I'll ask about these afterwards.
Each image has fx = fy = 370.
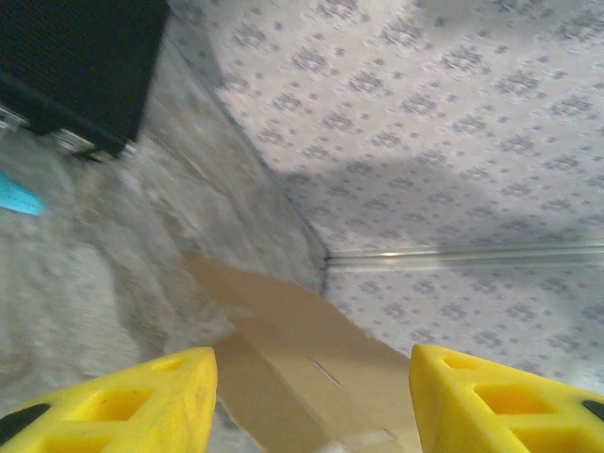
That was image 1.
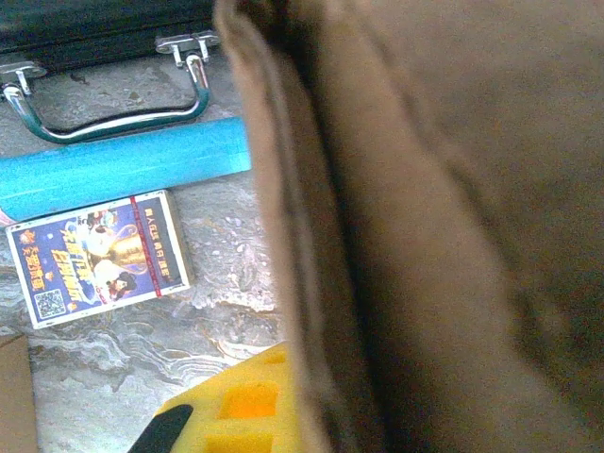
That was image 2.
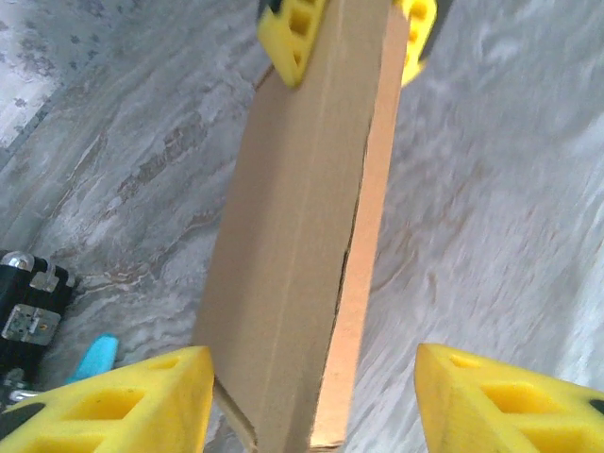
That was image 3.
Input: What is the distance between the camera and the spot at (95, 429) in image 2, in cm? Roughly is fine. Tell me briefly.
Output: Estimated at 23 cm.
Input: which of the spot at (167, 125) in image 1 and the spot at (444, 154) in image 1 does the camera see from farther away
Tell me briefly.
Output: The spot at (444, 154) in image 1, by depth.
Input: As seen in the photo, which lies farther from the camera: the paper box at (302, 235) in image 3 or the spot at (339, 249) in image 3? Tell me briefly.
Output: the paper box at (302, 235) in image 3
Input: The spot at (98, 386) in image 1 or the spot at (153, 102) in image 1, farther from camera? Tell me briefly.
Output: Farther: the spot at (153, 102) in image 1
